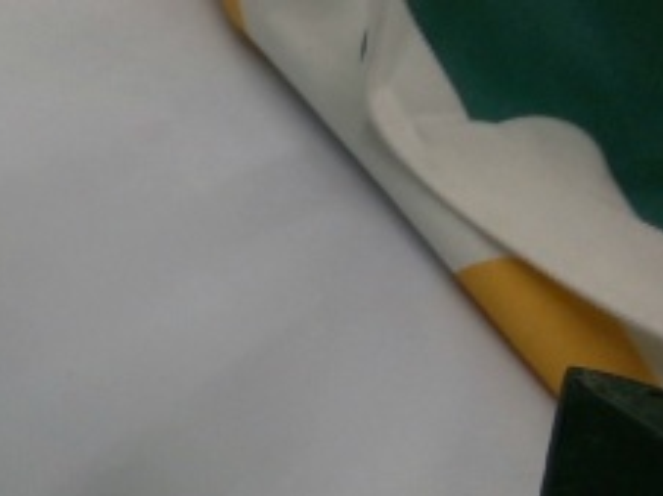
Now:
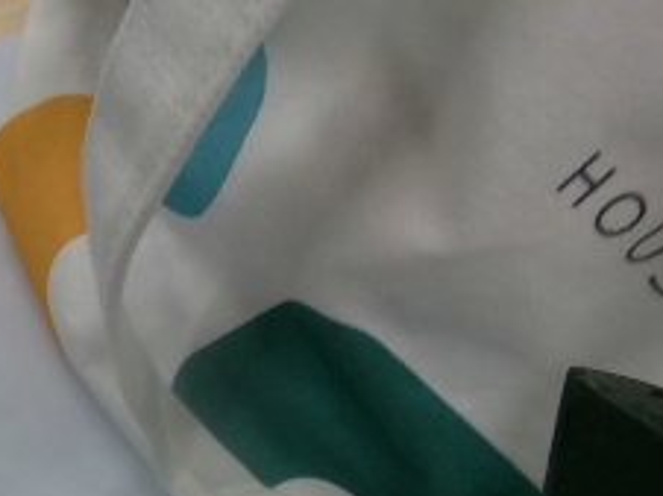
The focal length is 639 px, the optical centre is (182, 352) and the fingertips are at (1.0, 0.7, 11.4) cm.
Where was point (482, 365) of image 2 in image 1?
out of view
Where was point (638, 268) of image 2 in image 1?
out of view
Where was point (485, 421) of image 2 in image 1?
out of view
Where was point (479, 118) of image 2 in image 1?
out of view
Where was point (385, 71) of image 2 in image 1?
out of view
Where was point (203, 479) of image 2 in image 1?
[409, 102]
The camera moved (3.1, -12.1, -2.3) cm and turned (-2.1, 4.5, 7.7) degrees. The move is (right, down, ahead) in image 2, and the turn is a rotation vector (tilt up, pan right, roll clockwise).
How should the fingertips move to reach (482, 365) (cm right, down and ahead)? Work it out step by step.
Same point in image 1: out of view, so can't triangulate
Estimated depth ≈ 14.8 cm
Right of the camera = (x - centre x) · depth / focal length = (482 - 182) · 14.8 / 639 = 6.9 cm
Down from the camera = (y - centre y) · depth / focal length = (365 - 352) · 14.8 / 639 = 0.3 cm
Offset = (right, down, depth) - fingertips = (6.9, 0.3, 14.8) - (1.0, 0.7, 11.4) = (5.9, -0.4, 3.4) cm
If I closed now, would that point be between the fingertips? no
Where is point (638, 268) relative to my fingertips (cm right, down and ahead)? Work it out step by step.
Same point in image 1: out of view, so can't triangulate
Estimated depth ≈ 12.3 cm
Right of the camera = (x - centre x) · depth / focal length = (638 - 182) · 12.3 / 639 = 8.8 cm
Down from the camera = (y - centre y) · depth / focal length = (268 - 352) · 12.3 / 639 = -1.6 cm
Offset = (right, down, depth) - fingertips = (8.8, -1.6, 12.3) - (1.0, 0.7, 11.4) = (7.8, -2.3, 0.9) cm
If I closed now, would that point be between the fingertips? no
